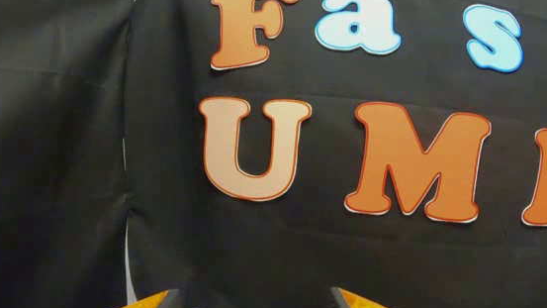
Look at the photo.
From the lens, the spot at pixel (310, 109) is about 32.3 inches away.
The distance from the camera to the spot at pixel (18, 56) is 21.9 inches.
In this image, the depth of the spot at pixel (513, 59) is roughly 26.4 inches.
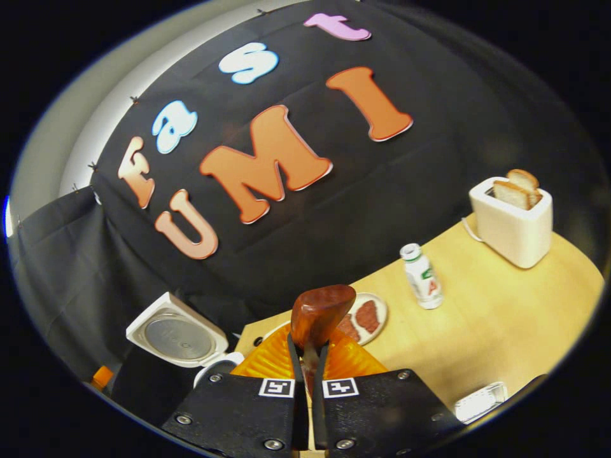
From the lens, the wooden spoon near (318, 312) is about 3.6 inches away.
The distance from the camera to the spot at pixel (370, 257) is 27.8 inches.
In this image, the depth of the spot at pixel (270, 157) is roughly 23.7 inches.
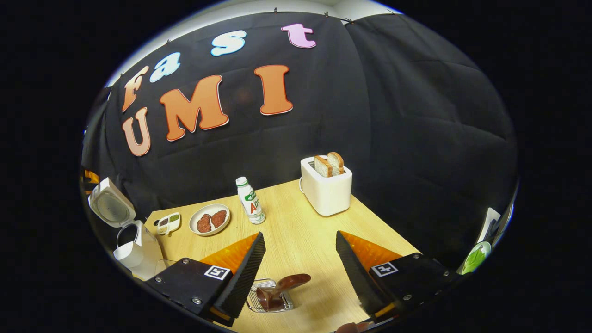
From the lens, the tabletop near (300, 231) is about 17.1 inches away.
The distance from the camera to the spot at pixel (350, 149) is 33.4 inches.
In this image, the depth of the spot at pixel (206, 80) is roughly 19.3 inches.
